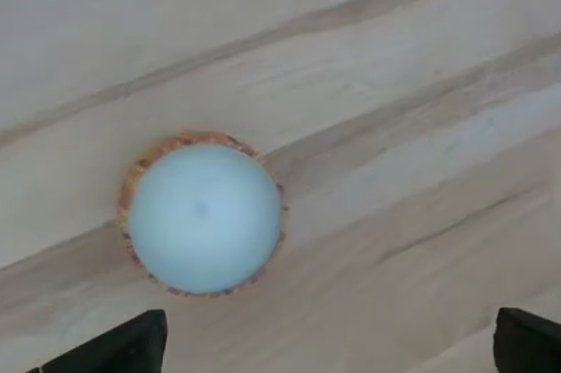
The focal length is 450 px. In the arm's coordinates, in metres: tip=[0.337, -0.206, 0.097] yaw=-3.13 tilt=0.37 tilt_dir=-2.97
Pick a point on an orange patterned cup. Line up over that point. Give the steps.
Orange patterned cup: at (203, 219)
Going straight down, the gripper lands at: (248, 246)
Offset right in the picture ≈ -0.016 m
Offset up in the picture ≈ 0.012 m
Picture right, in the arm's axes = (cos(yaw), sin(yaw)) = (cos(-3.13), sin(-3.13)) = (-1.000, -0.012)
Picture up, in the arm's axes = (-sin(yaw), cos(yaw)) = (0.012, -1.000)
Move = offset right * picture right + offset up * picture up = -0.016 * (-1.000, -0.012) + 0.012 * (0.012, -1.000) = (0.016, -0.012) m
New position = tip + move = (0.337, -0.206) + (0.016, -0.012) = (0.353, -0.218) m
Distance to move = sqrt(0.016^2 + (-0.012)^2) = 0.02000 m
Lined up to begin with (within 0.02 m)? 0.02000 >= 0.02, so no
